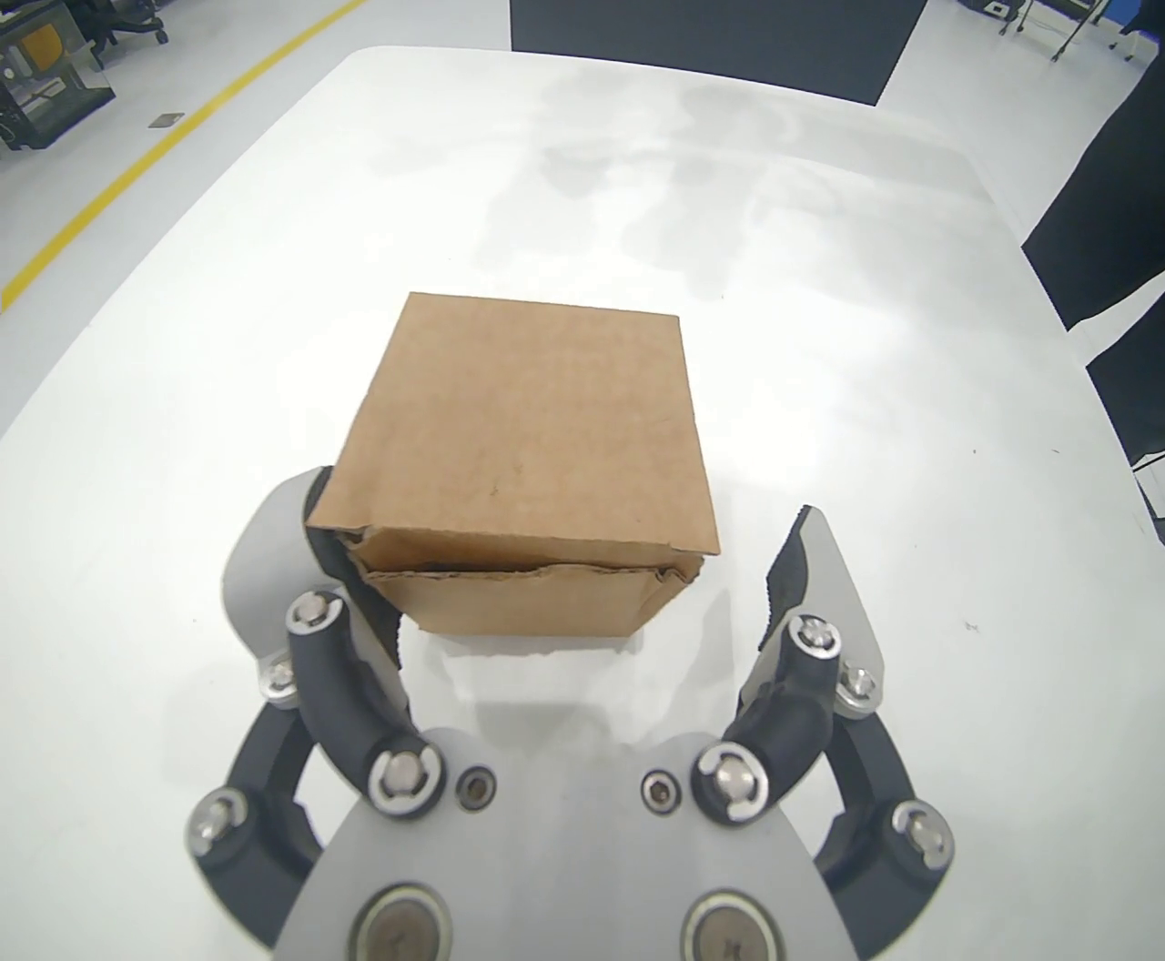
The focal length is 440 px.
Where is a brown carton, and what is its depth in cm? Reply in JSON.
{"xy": [519, 447], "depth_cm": 9.6}
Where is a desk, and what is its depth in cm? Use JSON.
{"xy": [819, 273], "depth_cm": 26.7}
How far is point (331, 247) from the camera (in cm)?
26.0
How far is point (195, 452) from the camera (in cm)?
19.2
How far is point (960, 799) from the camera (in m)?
0.14
